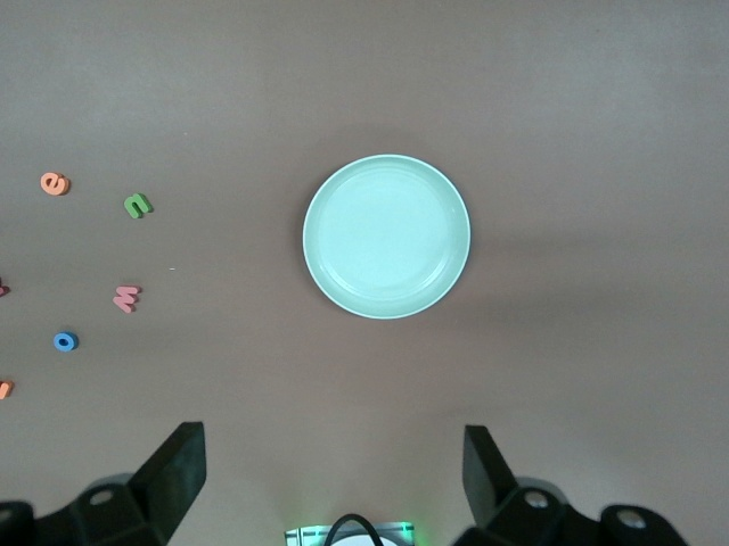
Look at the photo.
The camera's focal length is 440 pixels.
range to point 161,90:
19.2 inches
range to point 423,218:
21.1 inches
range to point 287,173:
20.4 inches
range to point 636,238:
22.1 inches
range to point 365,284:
21.9 inches
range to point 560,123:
20.3 inches
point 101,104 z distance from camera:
19.2 inches
